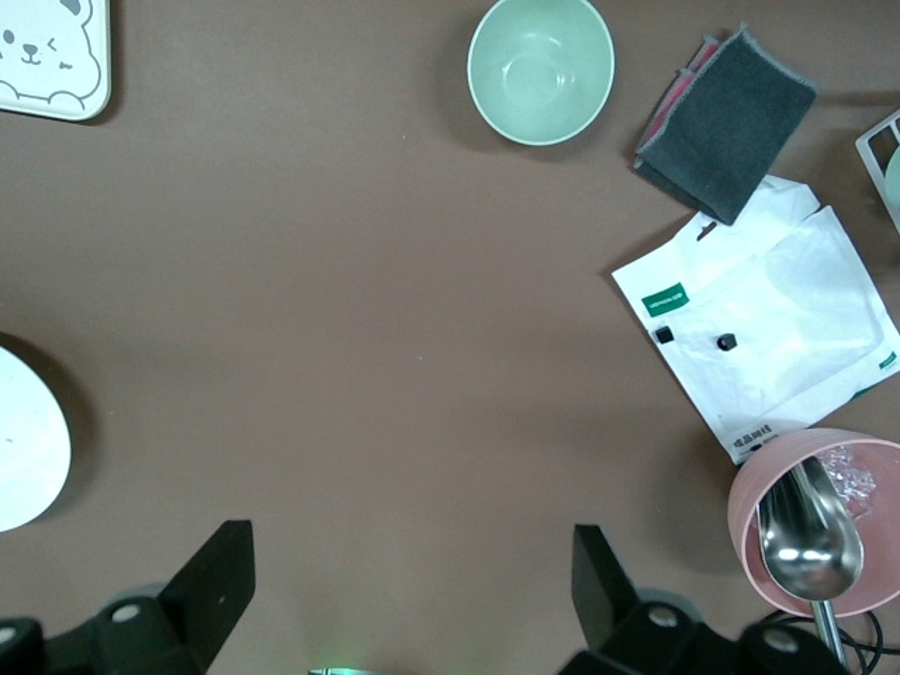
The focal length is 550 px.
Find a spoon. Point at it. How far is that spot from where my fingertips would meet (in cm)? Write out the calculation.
Where the fingertips would meet: at (417, 537), depth ≈ 16.4 cm
Spoon: at (816, 521), depth ≈ 54.7 cm
Ahead = object depth - fingertip depth = 54.7 - 16.4 = 38.3 cm
Right of the fingertips ≈ 37.9 cm
Down from the fingertips ≈ 12.4 cm
Total distance = sqrt(ahead^2 + right^2 + down^2) = sqrt(38.3^2 + 37.9^2 + 12.4^2) = 55.3 cm
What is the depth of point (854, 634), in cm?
66.0
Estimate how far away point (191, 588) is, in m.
0.115
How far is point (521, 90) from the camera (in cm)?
48.1
